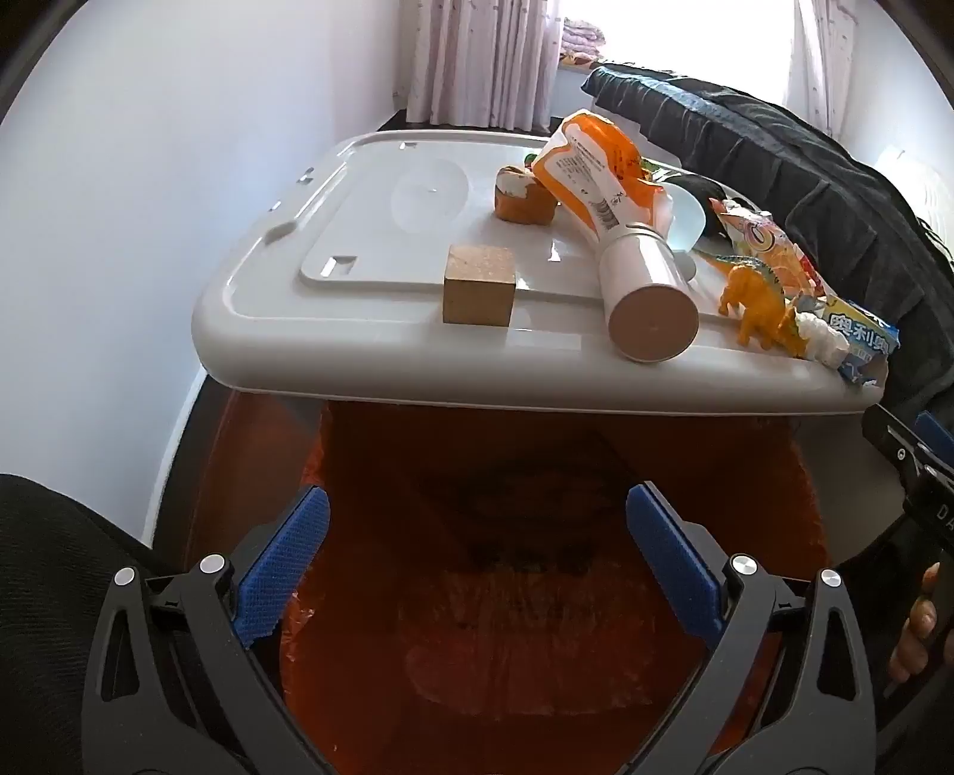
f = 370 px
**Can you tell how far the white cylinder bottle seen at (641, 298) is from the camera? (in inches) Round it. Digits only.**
6

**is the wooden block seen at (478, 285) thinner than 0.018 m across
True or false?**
False

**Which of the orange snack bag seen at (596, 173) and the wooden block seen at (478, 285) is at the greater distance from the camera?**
orange snack bag

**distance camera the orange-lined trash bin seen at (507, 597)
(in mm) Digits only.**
404

